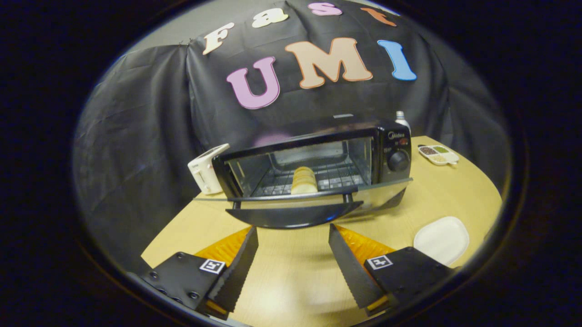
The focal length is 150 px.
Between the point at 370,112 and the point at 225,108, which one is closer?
the point at 370,112

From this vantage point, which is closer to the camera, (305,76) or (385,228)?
(385,228)

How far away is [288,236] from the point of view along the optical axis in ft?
0.95

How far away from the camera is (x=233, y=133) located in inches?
31.66

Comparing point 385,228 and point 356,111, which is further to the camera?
point 356,111

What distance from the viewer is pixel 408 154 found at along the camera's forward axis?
193mm

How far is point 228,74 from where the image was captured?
0.61 m

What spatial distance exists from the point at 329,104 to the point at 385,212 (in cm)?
57.7

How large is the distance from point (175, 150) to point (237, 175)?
0.71 metres

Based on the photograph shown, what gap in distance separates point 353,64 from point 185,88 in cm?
102.2

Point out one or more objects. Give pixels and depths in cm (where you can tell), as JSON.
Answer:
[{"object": "black toaster oven", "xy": [318, 163], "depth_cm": 45.7}, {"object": "bottle", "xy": [401, 119], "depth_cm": 35.7}, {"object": "wooden table", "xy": [291, 272], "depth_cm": 20.2}, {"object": "white toaster", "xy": [206, 170], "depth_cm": 49.5}, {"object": "pale bread roll", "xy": [304, 180], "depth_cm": 28.3}, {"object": "empty white plate", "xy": [442, 239]}]

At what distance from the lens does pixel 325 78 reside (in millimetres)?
549

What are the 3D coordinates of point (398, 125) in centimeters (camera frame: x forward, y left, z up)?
(18.4, -16.3, 7.9)

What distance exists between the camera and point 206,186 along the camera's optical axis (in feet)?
1.74

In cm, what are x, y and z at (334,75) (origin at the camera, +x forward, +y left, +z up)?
(53.0, -17.9, 49.4)

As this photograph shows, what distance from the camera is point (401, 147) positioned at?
19.2 cm

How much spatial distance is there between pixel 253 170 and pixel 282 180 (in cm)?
9.3

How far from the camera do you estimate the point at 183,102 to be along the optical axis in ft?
2.14
